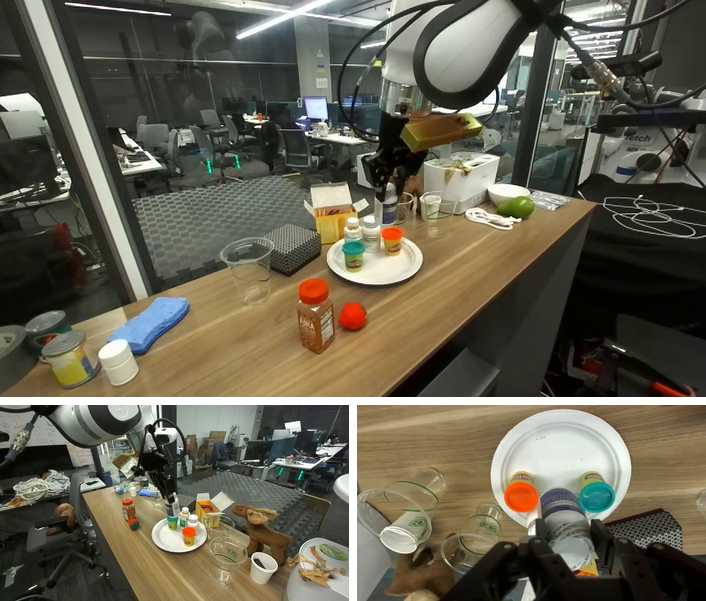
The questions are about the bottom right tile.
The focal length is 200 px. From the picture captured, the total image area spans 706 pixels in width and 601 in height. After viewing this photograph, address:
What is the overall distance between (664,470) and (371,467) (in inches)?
19.26

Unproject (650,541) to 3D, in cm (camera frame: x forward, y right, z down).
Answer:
(32.6, 19.2, 6.0)

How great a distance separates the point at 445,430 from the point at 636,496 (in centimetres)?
33.2

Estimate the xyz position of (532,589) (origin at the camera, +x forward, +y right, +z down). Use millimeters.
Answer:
(377, -1, 162)

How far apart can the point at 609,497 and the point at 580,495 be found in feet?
0.138

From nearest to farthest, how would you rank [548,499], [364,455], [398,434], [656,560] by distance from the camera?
[656,560] → [548,499] → [398,434] → [364,455]

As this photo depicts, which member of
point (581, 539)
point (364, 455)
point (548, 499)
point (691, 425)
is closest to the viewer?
point (581, 539)

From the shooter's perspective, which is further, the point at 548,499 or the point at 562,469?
the point at 562,469

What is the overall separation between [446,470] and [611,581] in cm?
32.2

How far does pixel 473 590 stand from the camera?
0.085 metres

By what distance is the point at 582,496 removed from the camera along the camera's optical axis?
290 mm

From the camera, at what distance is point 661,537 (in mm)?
321

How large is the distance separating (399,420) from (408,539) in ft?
0.649

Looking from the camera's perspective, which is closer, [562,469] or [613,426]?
[613,426]

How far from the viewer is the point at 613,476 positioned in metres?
0.317

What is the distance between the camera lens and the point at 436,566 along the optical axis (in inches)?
14.44

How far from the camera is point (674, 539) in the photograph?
322 millimetres

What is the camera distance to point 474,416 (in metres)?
0.288

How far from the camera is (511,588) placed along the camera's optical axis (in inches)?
4.62

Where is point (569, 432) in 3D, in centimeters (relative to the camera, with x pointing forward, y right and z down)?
(29.0, 5.4, -10.4)

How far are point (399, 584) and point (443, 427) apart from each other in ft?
0.911

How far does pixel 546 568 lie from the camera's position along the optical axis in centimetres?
9.2
